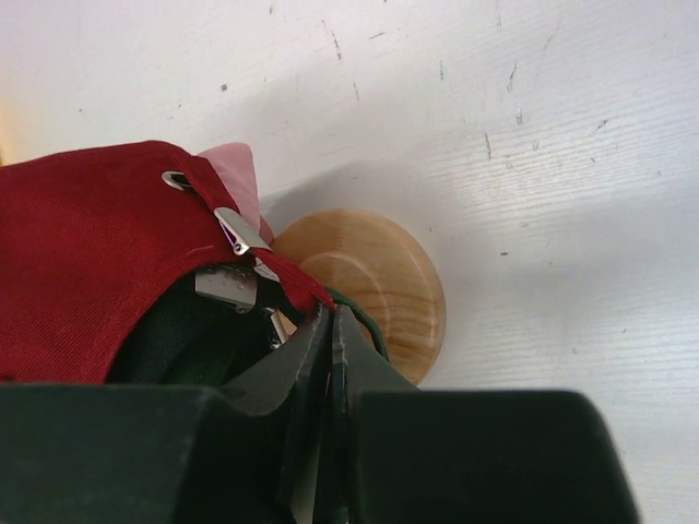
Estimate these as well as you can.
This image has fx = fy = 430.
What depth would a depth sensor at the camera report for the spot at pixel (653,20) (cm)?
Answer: Estimated at 22.4 cm.
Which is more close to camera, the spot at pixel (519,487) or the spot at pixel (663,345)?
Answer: That would be the spot at pixel (519,487).
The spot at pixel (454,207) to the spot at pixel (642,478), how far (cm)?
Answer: That's roughly 20.4 cm.
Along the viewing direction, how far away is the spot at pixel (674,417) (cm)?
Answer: That's 24.6 cm.
